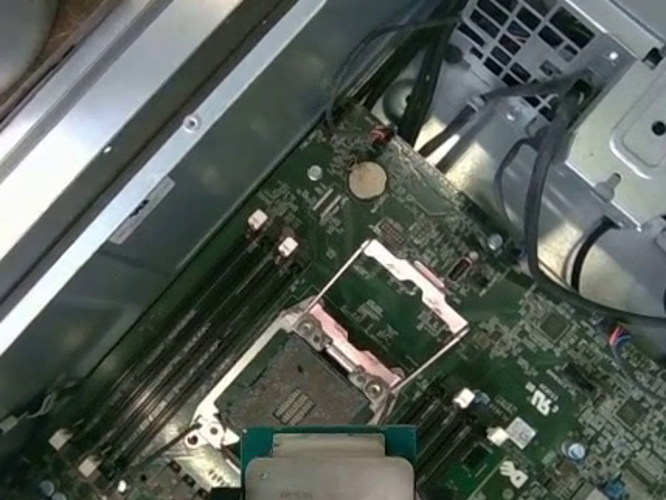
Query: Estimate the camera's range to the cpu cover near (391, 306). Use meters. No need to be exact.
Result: 0.32 m
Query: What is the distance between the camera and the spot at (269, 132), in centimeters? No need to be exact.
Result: 27 cm
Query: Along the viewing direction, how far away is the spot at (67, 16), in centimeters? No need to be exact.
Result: 35 cm
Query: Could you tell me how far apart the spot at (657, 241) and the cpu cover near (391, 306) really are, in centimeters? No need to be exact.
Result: 15 cm
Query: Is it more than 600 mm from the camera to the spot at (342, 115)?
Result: no
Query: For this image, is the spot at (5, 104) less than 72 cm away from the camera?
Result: yes
